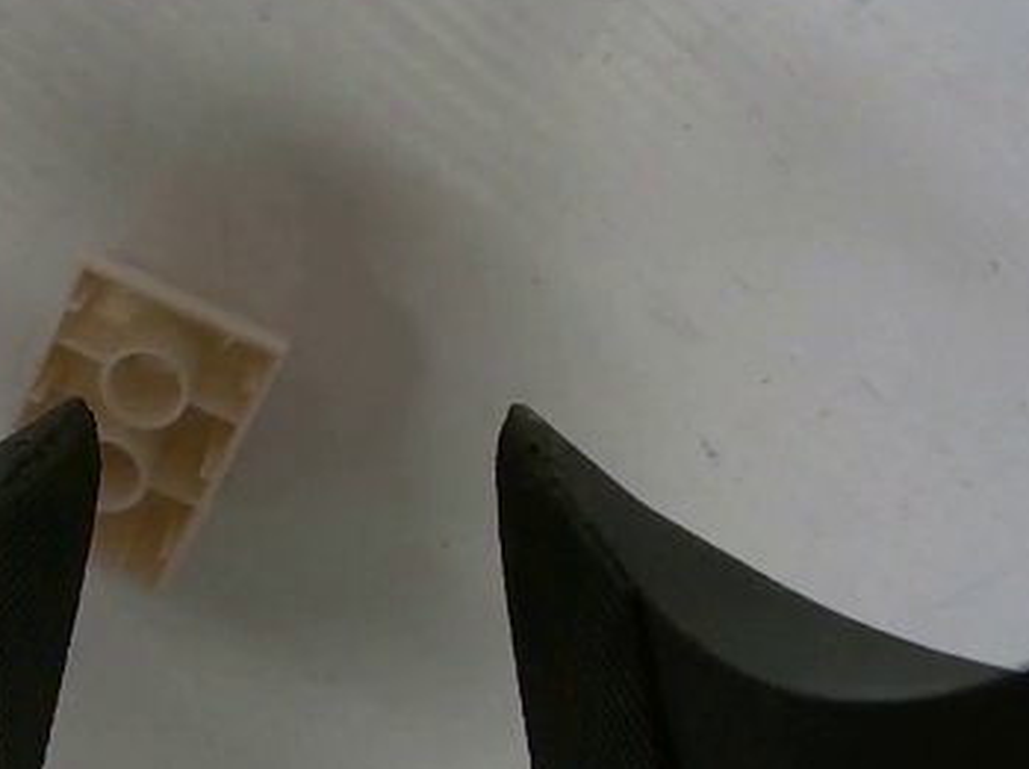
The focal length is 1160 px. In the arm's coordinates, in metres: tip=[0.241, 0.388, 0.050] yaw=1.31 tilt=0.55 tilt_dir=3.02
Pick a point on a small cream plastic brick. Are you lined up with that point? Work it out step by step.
Small cream plastic brick: pixel (154, 422)
Spot straight below the gripper: (323, 332)
Gap right in the image ≈ -0.023 m
Gap up in the image ≈ -0.007 m
Image right, in the arm's axes = (cos(yaw), sin(yaw)) = (cos(1.31), sin(1.31)) = (0.258, 0.966)
Image up, in the arm's axes = (-sin(yaw), cos(yaw)) = (-0.966, 0.258)
Move = gap right · image right + gap up · image up = -0.023 · (0.258, 0.966) + (-0.007) · (-0.966, 0.258) = (0.001, -0.024) m
Target = tip + move = (0.241, 0.388) + (0.001, -0.024) = (0.242, 0.364) m
Distance to move = √(0.001² + (-0.024)²) = 0.024 m
Lined up (within 0.02 m)? 0.024 ≥ 0.02, so no
